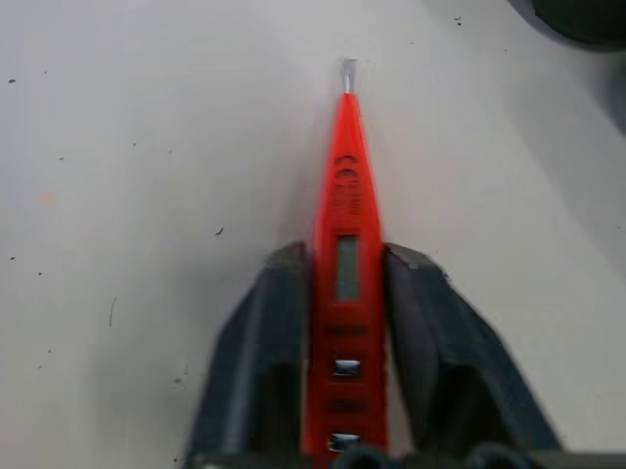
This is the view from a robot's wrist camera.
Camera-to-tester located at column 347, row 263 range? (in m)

0.089 m

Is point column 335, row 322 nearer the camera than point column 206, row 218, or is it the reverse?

point column 335, row 322

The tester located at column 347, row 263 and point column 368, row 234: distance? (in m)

0.009 m

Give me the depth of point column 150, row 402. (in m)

0.093 m

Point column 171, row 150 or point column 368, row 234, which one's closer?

point column 368, row 234

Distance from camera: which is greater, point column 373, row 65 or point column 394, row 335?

point column 373, row 65

